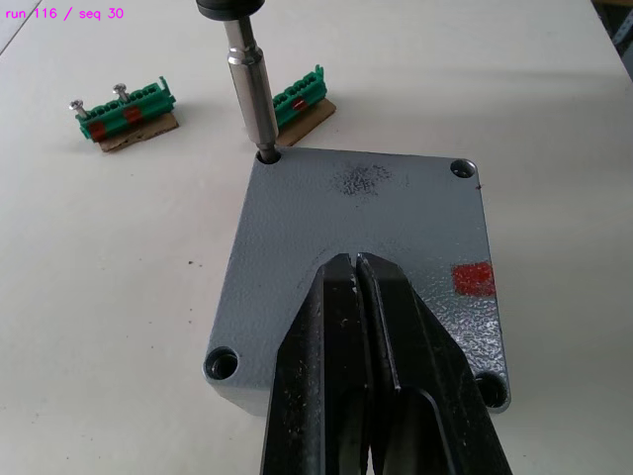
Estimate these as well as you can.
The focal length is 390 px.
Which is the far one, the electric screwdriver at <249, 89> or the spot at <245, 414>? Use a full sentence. Given the electric screwdriver at <249, 89> and the spot at <245, 414>, the farther one from the lens is the spot at <245, 414>.
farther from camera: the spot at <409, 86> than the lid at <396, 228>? Yes.
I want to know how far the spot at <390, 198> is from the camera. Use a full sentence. Looking through the camera, the spot at <390, 198> is about 12.0 centimeters away.
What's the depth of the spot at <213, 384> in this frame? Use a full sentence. The spot at <213, 384> lies at roughly 9.0 centimeters from the camera.
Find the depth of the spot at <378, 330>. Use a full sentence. The camera sees the spot at <378, 330> at a depth of 7.0 centimeters.
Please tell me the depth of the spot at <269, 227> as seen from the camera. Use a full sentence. Measured from the camera, the spot at <269, 227> is 11.5 centimeters away.
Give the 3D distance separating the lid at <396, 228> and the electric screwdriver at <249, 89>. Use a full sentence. Taking depth into account, the lid at <396, 228> and the electric screwdriver at <249, 89> are 5.6 centimeters apart.
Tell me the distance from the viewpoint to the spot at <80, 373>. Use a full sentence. The spot at <80, 373> is at a depth of 14.7 centimeters.
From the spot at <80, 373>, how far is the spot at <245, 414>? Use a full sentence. The Euclidean distance from the spot at <80, 373> to the spot at <245, 414> measures 6.6 centimeters.
